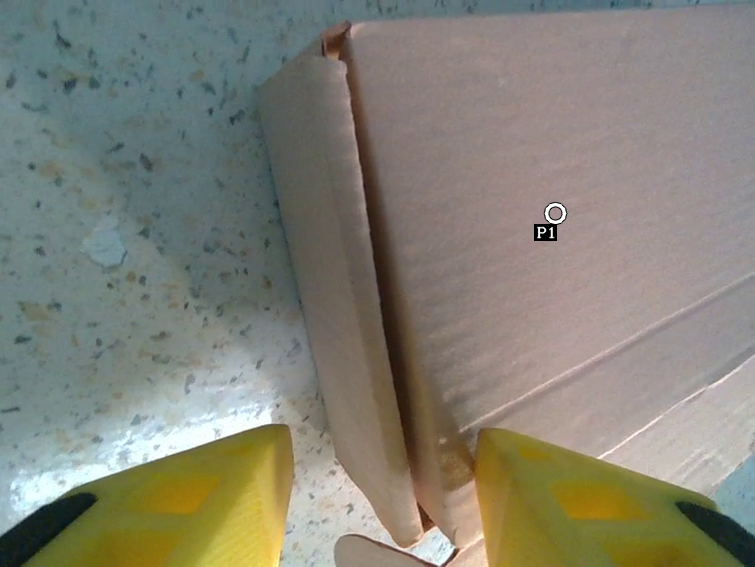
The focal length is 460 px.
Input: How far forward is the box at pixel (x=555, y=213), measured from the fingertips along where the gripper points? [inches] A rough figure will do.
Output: 1 inch
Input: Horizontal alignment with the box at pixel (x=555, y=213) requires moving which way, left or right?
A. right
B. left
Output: A.
